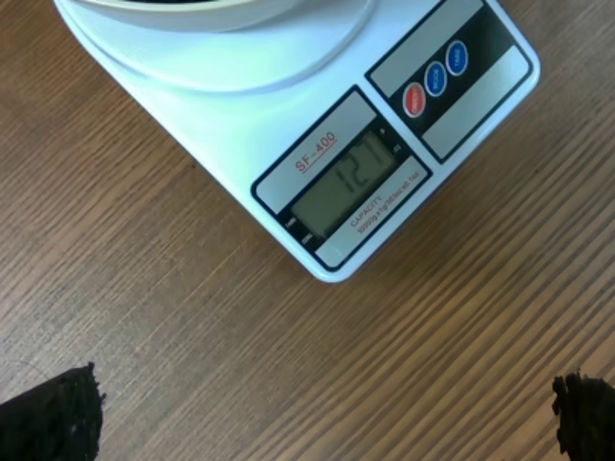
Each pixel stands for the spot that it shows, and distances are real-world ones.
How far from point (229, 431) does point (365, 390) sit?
7.0cm

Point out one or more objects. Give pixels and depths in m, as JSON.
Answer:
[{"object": "bowl", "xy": [247, 5], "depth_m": 0.140}]

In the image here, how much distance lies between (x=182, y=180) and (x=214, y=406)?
111 mm

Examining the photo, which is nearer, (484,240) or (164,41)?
(164,41)

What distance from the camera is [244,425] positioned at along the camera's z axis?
248 mm

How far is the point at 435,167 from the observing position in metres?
0.231

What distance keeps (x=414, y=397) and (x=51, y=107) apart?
0.225m

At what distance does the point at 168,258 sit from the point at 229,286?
0.104 ft

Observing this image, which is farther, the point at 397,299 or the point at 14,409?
the point at 397,299

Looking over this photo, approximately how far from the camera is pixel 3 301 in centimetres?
23.7

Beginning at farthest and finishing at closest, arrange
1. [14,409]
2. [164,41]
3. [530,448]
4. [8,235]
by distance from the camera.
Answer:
[530,448]
[8,235]
[164,41]
[14,409]

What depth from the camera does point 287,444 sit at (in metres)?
0.250

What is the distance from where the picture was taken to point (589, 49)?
0.823 ft

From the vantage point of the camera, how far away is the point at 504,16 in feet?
0.743

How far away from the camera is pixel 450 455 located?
25.6 cm

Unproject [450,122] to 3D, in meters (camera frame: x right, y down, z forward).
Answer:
(0.068, -0.051, 0.229)

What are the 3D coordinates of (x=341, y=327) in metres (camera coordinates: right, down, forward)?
(0.017, 0.048, 0.249)

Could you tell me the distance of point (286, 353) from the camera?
0.812 ft
